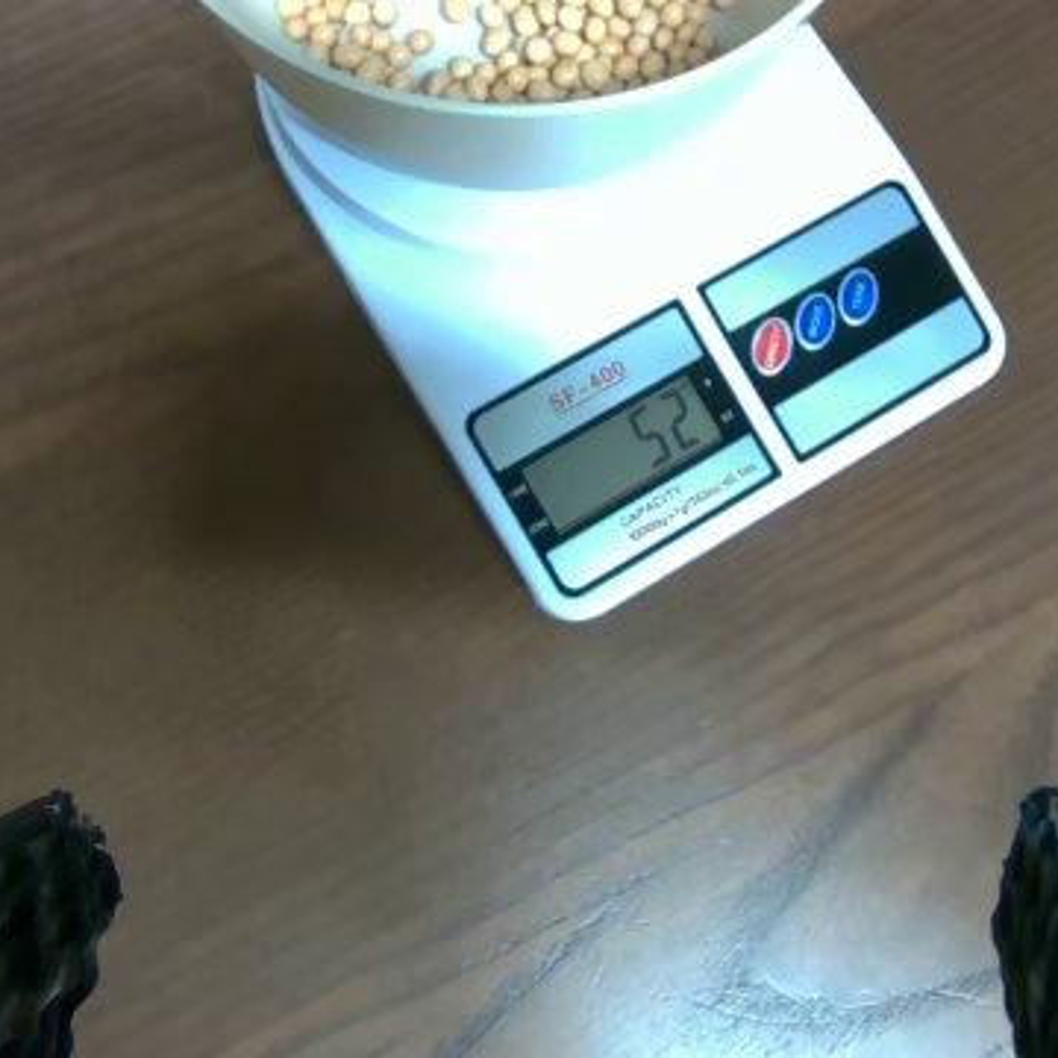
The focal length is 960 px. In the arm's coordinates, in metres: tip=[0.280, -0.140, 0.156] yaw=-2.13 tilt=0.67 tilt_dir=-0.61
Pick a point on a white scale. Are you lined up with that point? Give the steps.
White scale: at (677, 327)
Spot straight below the gripper: (530, 786)
Offset right in the picture ≈ 0.036 m
Offset up in the picture ≈ 0.121 m
Picture right, in the arm's axes = (cos(yaw), sin(yaw)) = (cos(-2.13), sin(-2.13)) = (-0.531, -0.848)
Picture up, in the arm's axes = (-sin(yaw), cos(yaw)) = (0.848, -0.531)
Move = offset right × picture right + offset up × picture up = 0.036 × (-0.531, -0.848) + 0.121 × (0.848, -0.531) = (0.083, -0.095) m
Goal = tip + move = (0.280, -0.140) + (0.083, -0.095) = (0.363, -0.235) m
Length of the move = √(0.083² + (-0.095)²) = 0.126 m
Lined up (within 0.02 m)? 0.126 ≥ 0.02, so no
